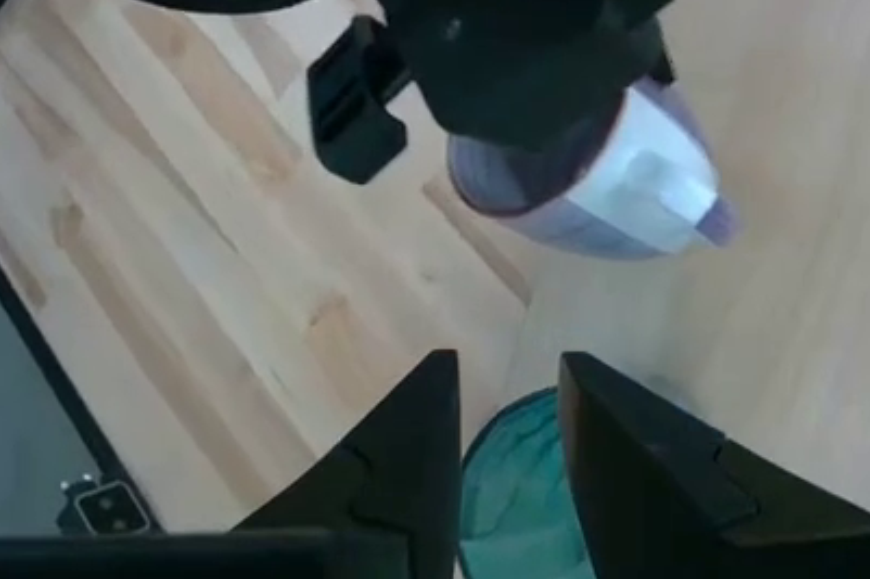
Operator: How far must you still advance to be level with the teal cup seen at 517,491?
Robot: 0.101 m
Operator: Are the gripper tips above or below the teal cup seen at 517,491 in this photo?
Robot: above
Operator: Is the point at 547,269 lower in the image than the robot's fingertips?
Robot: no
